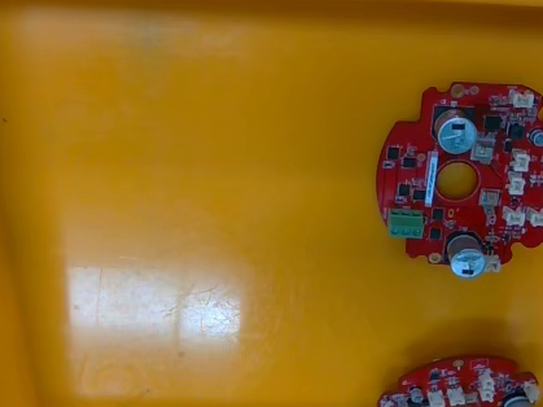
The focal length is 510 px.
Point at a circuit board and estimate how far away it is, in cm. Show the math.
Position in the image: (525, 176)
Endpoints: (419, 119), (542, 242)
Apparent span = sqrt((542 - 419)^2 + (242 - 119)^2) = 174 px
Real span ≈ 8.5 cm
Distance = focal length * real span / apparent span = 510 * 8.5 / 174 = 24.9 cm
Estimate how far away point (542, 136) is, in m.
0.224
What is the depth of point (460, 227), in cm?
24.6
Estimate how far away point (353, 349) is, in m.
0.286
